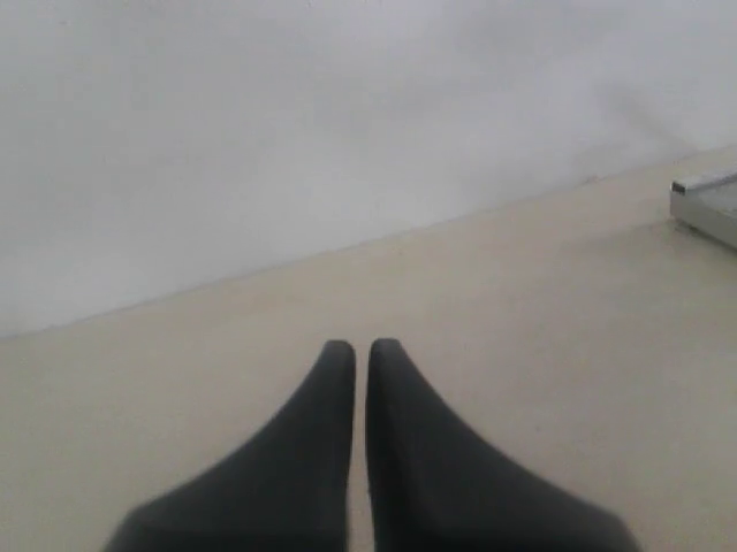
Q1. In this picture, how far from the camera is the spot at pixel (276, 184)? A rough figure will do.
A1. The depth is 661 mm.

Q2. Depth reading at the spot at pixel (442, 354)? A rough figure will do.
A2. Roughly 476 mm.

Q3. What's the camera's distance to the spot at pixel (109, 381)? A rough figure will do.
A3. 554 mm from the camera.

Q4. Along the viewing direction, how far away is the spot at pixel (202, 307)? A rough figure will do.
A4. It's about 652 mm away.

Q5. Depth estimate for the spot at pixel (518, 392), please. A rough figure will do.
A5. The spot at pixel (518, 392) sits about 414 mm away.

